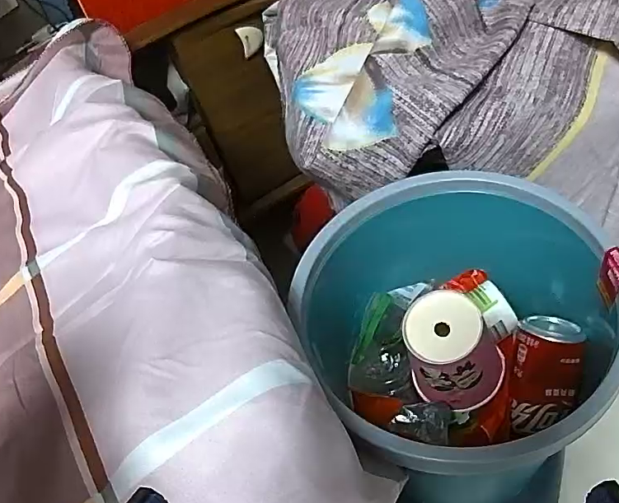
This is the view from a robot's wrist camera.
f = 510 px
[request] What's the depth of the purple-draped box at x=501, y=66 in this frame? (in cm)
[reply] about 38.8cm
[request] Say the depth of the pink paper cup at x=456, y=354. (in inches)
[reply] about 11.8in
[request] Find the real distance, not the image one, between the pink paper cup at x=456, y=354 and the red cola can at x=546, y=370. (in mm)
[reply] about 99mm
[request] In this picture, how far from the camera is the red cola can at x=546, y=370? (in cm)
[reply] about 34.2cm
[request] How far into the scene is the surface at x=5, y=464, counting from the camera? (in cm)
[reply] about 24.5cm
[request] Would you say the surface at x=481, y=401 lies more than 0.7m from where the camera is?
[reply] no
